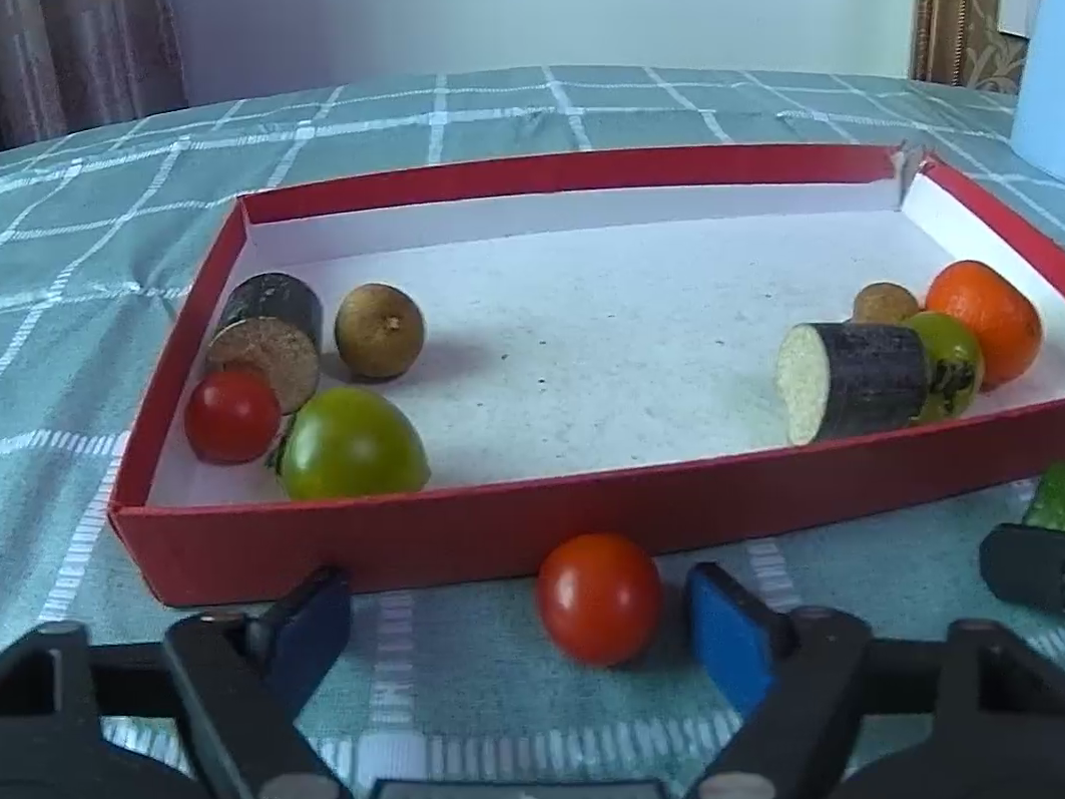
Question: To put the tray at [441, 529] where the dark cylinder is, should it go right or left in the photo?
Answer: Left

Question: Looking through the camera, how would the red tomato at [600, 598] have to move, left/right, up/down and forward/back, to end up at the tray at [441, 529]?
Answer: Left: 3 centimeters, up: 1 centimeter, forward: 1 centimeter

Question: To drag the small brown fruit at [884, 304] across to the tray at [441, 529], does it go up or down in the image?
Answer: Down

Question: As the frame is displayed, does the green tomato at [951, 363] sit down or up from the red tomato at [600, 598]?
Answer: Up

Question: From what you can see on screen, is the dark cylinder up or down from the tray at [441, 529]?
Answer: Up

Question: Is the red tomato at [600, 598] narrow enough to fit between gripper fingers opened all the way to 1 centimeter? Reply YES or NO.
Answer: NO

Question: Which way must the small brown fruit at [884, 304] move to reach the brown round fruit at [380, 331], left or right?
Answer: Left

